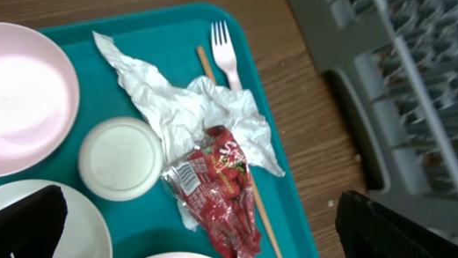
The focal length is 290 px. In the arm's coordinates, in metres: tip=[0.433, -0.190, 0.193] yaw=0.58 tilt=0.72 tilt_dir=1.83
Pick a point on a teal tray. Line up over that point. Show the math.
Teal tray: pixel (159, 34)
Where the gripper would land: (158, 180)
Error right in the picture ≈ 0.004 m
Error up in the picture ≈ 0.145 m
Picture right, in the arm's axes = (cos(yaw), sin(yaw)) = (cos(0.58), sin(0.58)) = (0.836, 0.548)
Picture up, in the arm's axes = (-sin(yaw), cos(yaw)) = (-0.548, 0.836)
Move = error right × picture right + error up × picture up = 0.004 × (0.836, 0.548) + 0.145 × (-0.548, 0.836) = (-0.076, 0.123) m
Target = tip + move = (0.433, -0.190) + (-0.076, 0.123) = (0.357, -0.067) m
Distance to move = √((-0.076)² + 0.123²) = 0.145 m
Lined up before the move (within 0.02 m)? 0.145 ≥ 0.02, so no
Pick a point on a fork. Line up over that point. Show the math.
Fork: pixel (221, 43)
Where the gripper would land: (158, 180)
Error right in the picture ≈ 0.072 m
Error up in the picture ≈ 0.141 m
Picture right, in the arm's axes = (cos(yaw), sin(yaw)) = (cos(0.58), sin(0.58)) = (0.836, 0.548)
Picture up, in the arm's axes = (-sin(yaw), cos(yaw)) = (-0.548, 0.836)
Move = error right × picture right + error up × picture up = 0.072 × (0.836, 0.548) + 0.141 × (-0.548, 0.836) = (-0.017, 0.157) m
Target = tip + move = (0.433, -0.190) + (-0.017, 0.157) = (0.416, -0.033) m
Distance to move = √((-0.017)² + 0.157²) = 0.158 m
Lined up before the move (within 0.02 m)? 0.158 ≥ 0.02, so no
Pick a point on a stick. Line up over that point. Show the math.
Stick: pixel (202, 55)
Where the gripper would land: (158, 180)
Error right in the picture ≈ 0.051 m
Error up in the picture ≈ 0.127 m
Picture right, in the arm's axes = (cos(yaw), sin(yaw)) = (cos(0.58), sin(0.58)) = (0.836, 0.548)
Picture up, in the arm's axes = (-sin(yaw), cos(yaw)) = (-0.548, 0.836)
Move = error right × picture right + error up × picture up = 0.051 × (0.836, 0.548) + 0.127 × (-0.548, 0.836) = (-0.027, 0.134) m
Target = tip + move = (0.433, -0.190) + (-0.027, 0.134) = (0.406, -0.056) m
Distance to move = √((-0.027)² + 0.134²) = 0.137 m
Lined up before the move (within 0.02 m)? 0.137 ≥ 0.02, so no
